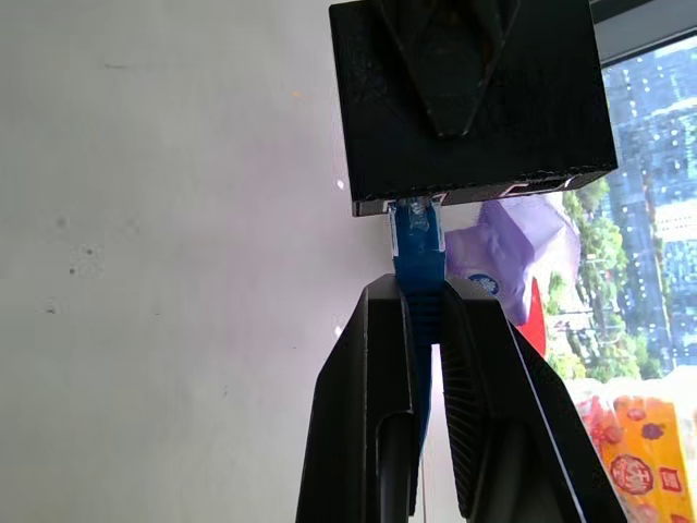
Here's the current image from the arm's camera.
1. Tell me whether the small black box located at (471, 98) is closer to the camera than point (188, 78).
Yes
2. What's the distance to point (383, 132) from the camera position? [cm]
About 8.2 centimeters
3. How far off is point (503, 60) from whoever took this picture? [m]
About 0.081 meters
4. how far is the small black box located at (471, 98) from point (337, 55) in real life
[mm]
About 28 millimeters
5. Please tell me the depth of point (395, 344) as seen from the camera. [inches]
About 2.8 inches
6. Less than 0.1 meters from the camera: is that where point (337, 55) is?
Yes
